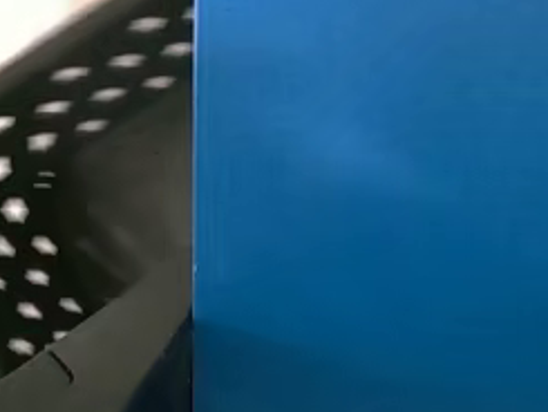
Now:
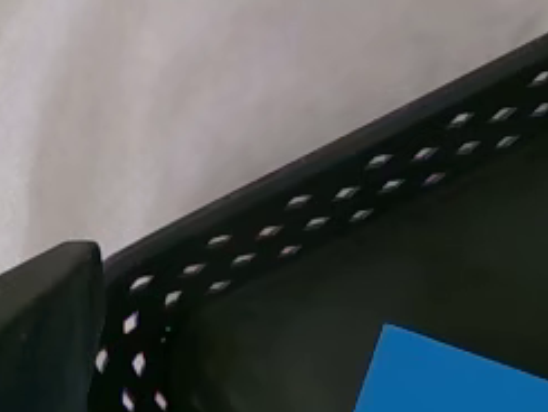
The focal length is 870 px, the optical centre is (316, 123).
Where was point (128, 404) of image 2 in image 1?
[1, 246]
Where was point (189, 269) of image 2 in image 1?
[47, 108]
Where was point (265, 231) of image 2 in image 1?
[119, 61]
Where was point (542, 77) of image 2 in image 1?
out of view
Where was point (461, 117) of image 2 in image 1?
out of view
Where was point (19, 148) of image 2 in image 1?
out of view
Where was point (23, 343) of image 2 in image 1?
on the gripper
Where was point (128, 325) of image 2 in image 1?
out of view
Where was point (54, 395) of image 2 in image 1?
on the gripper
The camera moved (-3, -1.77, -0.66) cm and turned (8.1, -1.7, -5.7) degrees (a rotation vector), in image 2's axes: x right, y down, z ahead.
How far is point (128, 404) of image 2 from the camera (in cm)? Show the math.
In image 1: (1, 246)
Lens distortion: small
Without the rotation = (1, 246) rotated by (-8.1, 1.7, 5.7) degrees = (5, 341)
Disparity in x = 5 - 128 = -123 px
Pixels from centre = 5 - 316 = -311 px
Depth = (focal length * move right - pixels from centre * move ahead) / disparity = (870 * (-3) - (-311) * (-0.66)) / (-123) = (-2610 - 205.26) / (-123) = -2815.26 / (-123) = 22.9 cm
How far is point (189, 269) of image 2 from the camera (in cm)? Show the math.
In image 1: (47, 108)
Lens distortion: small
Without the rotation = (47, 108) rotated by (-8.1, 1.7, 5.7) degrees = (70, 206)
Disparity in x = 70 - 189 = -119 px
Pixels from centre = 70 - 316 = -246 px
Depth = (focal length * move right - pixels from centre * move ahead) / disparity = (870 * (-3) - (-246) * (-0.66)) / (-119) = (-2610 - 162.36) / (-119) = -2772.36 / (-119) = 23.3 cm
